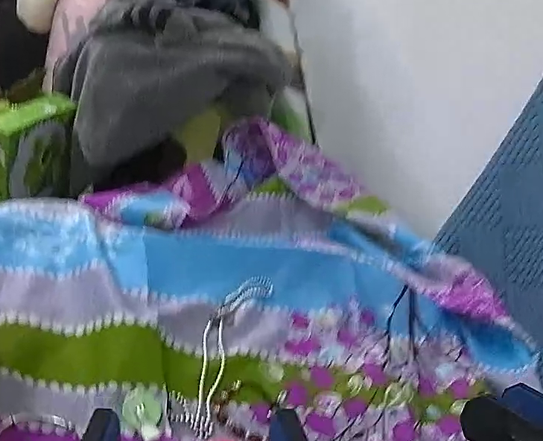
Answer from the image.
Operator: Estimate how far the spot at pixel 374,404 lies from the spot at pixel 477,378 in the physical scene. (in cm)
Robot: About 13.2 centimeters.
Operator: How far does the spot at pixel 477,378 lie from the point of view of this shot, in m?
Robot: Roughly 0.394 meters.
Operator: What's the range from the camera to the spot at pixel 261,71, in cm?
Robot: The depth is 63.8 centimeters.
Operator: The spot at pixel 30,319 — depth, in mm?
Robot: 287 millimeters, roughly.
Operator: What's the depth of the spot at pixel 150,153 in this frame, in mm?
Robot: It's roughly 684 millimeters from the lens.
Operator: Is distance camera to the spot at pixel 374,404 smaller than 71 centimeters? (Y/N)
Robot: Y
